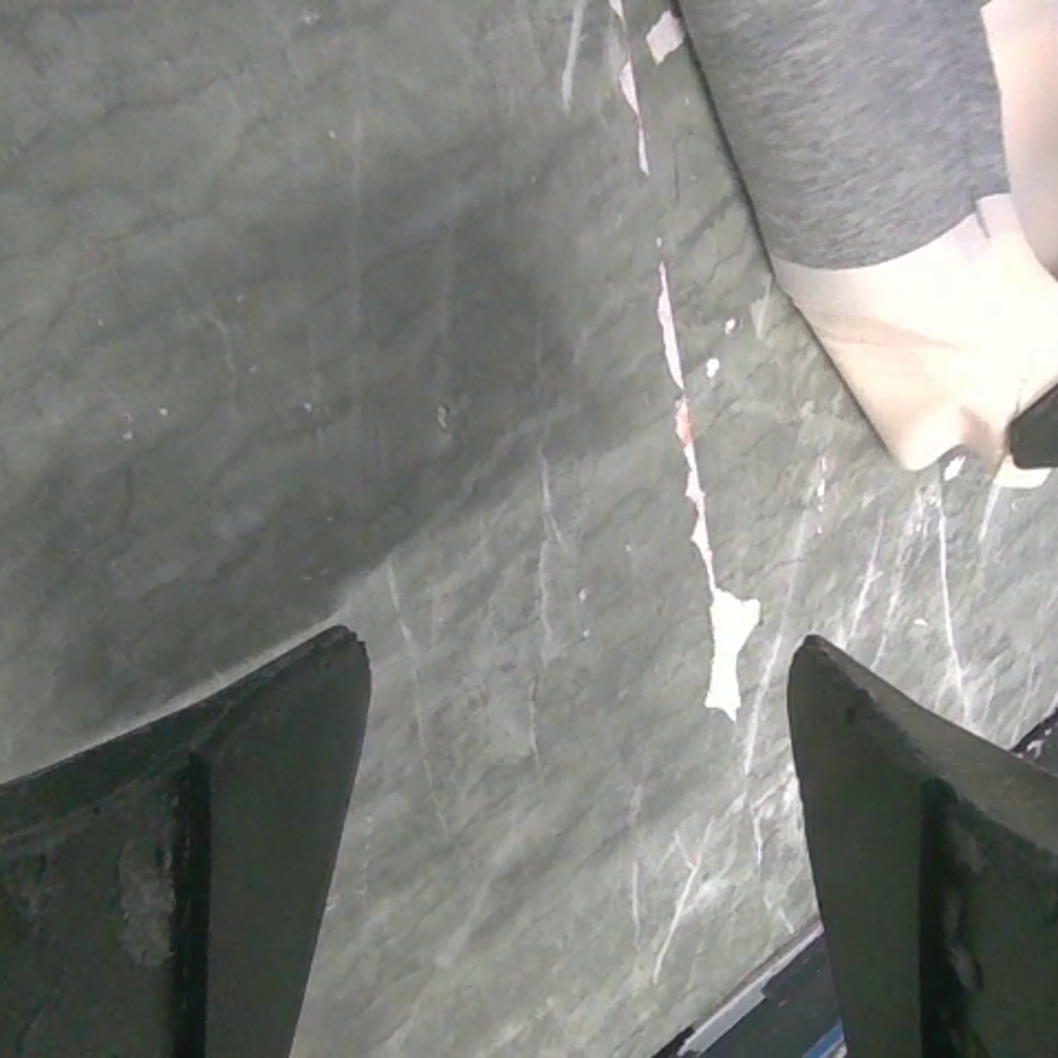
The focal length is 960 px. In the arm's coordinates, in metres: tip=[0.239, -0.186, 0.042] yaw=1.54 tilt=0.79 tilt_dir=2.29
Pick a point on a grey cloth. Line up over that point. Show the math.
Grey cloth: pixel (851, 82)
Where the gripper would land: (470, 574)
Offset right in the picture ≈ 0.058 m
Offset up in the picture ≈ 0.084 m
Picture right, in the arm's axes = (cos(yaw), sin(yaw)) = (cos(1.54), sin(1.54)) = (0.031, 1.000)
Picture up, in the arm's axes = (-sin(yaw), cos(yaw)) = (-1.000, 0.031)
Move = offset right · picture right + offset up · picture up = 0.058 · (0.031, 1.000) + 0.084 · (-1.000, 0.031) = (-0.082, 0.061) m
Target = tip + move = (0.239, -0.186) + (-0.082, 0.061) = (0.157, -0.125) m
Distance to move = √((-0.082)² + 0.061²) = 0.102 m
Lined up before the move (within 0.02 m)? 0.102 ≥ 0.02, so no
